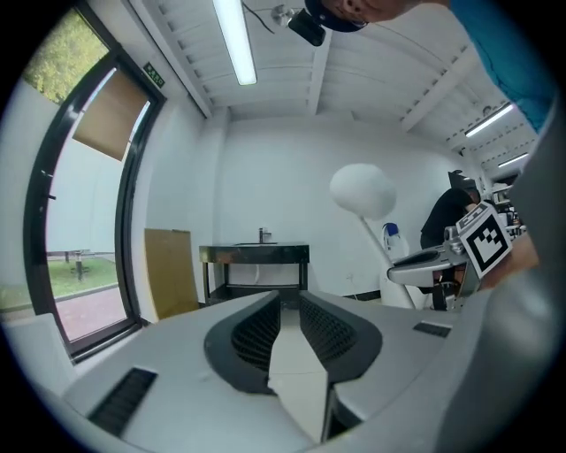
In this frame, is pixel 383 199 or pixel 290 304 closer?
pixel 383 199

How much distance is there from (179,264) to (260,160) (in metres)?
1.619

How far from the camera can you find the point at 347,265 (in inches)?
62.36

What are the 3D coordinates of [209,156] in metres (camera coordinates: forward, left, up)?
(1.518, 1.025, 0.893)

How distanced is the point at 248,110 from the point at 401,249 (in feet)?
10.002

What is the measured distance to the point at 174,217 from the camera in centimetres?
120.8

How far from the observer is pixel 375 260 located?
157.8cm

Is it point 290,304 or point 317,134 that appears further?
point 317,134

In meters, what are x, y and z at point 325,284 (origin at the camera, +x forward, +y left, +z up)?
(1.571, -0.498, -0.775)

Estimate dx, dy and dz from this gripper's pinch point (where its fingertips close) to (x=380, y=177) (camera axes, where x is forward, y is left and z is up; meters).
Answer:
(0.054, -0.128, 0.120)

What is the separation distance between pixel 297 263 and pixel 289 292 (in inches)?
16.86

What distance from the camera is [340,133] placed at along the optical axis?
1719 mm

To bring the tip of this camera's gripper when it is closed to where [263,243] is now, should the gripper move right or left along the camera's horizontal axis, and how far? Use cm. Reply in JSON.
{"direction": "left", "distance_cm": 28.2}

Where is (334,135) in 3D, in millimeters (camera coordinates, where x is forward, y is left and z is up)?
(1715, -714, 1303)

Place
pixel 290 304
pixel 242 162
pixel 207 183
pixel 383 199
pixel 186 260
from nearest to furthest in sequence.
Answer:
pixel 383 199 → pixel 290 304 → pixel 186 260 → pixel 207 183 → pixel 242 162

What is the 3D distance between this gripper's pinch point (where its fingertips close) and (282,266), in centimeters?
154.6

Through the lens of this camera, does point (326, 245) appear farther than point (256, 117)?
No

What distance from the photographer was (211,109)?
60.23 inches

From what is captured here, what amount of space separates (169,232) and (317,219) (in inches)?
65.97

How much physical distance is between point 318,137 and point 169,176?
6.436 feet

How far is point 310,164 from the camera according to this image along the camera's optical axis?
66.20 inches

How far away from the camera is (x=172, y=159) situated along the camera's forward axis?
1.110 metres

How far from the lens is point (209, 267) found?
55.37 inches

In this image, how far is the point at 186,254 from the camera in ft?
4.341

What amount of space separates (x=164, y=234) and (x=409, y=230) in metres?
3.099

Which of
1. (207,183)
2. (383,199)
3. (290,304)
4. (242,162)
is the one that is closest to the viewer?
(383,199)

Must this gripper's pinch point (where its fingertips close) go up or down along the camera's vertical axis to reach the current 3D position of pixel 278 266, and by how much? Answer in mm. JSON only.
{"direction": "down", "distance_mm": 476}
